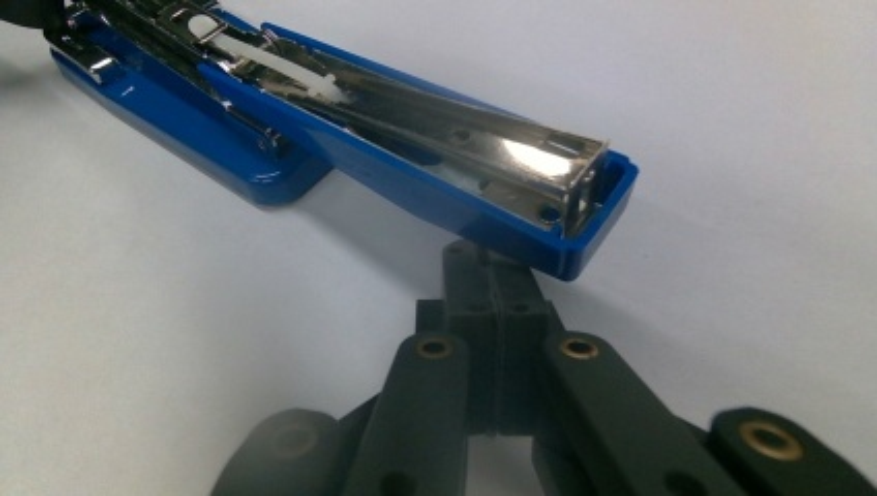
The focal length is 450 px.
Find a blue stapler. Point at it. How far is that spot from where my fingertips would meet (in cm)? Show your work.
Where the fingertips would meet: pixel (473, 273), depth ≈ 11.2 cm
Blue stapler: pixel (276, 108), depth ≈ 11.1 cm
Forward = object depth − fingertip depth = 11.1 − 11.2 = -0.1 cm
Right of the fingertips ≈ -4.9 cm
Down from the fingertips ≈ -4.1 cm
Straight-line distance = √(forward² + right² + down²) = √((-0.1)² + (-4.9)² + (-4.1)²) = 6.4 cm
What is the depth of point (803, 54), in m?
0.156
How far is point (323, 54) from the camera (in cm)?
11.8
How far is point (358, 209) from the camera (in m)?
0.131
